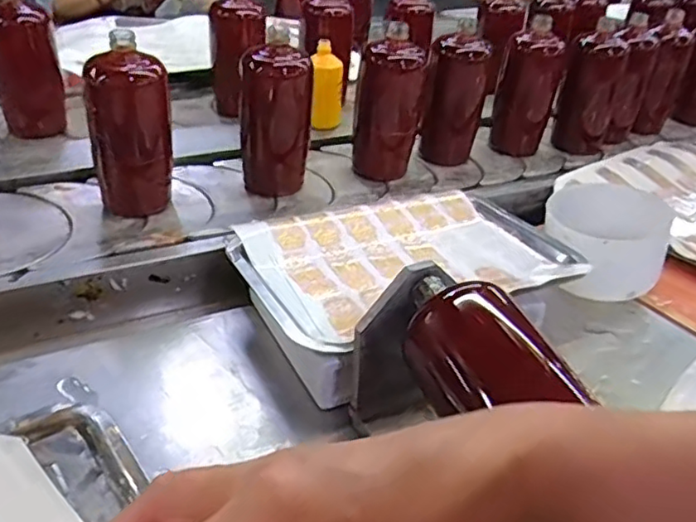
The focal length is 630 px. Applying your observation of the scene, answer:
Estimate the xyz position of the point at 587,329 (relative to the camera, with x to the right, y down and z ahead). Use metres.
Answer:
(0.235, 0.067, 0.612)

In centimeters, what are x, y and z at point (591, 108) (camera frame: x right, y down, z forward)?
(40.7, -25.4, 103.6)

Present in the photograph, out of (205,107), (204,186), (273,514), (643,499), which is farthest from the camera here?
(205,107)

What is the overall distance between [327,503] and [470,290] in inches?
9.36

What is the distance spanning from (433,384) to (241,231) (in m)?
0.295

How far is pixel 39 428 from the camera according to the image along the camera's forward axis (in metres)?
0.457

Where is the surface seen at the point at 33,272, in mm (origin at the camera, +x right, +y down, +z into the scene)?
(-289, 10, 580)

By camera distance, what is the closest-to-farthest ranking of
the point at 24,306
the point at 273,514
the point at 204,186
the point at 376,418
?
the point at 273,514, the point at 376,418, the point at 24,306, the point at 204,186

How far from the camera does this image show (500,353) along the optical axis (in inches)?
15.25

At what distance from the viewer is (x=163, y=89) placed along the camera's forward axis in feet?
2.157

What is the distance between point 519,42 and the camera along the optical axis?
0.904m

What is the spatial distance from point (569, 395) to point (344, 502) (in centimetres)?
21.3

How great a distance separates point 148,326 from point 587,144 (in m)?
0.747

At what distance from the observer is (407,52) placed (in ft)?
2.533

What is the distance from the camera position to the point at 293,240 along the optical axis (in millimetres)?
620

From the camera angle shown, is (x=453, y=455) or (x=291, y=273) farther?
(x=291, y=273)

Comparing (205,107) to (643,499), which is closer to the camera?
(643,499)

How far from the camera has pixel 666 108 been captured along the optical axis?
119.4cm

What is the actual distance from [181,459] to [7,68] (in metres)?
0.625

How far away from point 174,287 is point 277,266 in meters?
0.119

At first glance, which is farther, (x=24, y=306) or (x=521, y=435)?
(x=24, y=306)

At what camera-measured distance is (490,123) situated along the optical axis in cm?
98.2

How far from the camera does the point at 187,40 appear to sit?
3.901 feet
